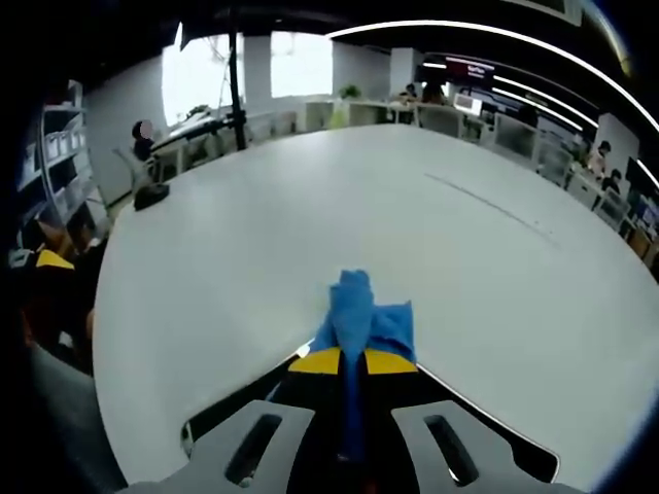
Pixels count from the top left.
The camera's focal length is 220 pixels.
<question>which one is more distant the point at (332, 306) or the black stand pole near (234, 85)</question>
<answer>The black stand pole near (234, 85) is further away.</answer>
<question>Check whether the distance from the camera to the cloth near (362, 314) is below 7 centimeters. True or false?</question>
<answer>false</answer>
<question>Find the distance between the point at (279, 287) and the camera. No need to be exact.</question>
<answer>The point at (279, 287) sits about 18 centimeters away.</answer>
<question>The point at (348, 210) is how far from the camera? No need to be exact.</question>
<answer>27 centimeters.</answer>
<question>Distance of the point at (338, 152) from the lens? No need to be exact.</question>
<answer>The camera is 47 centimeters from the point at (338, 152).</answer>
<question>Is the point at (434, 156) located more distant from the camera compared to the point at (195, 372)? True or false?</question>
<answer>true</answer>
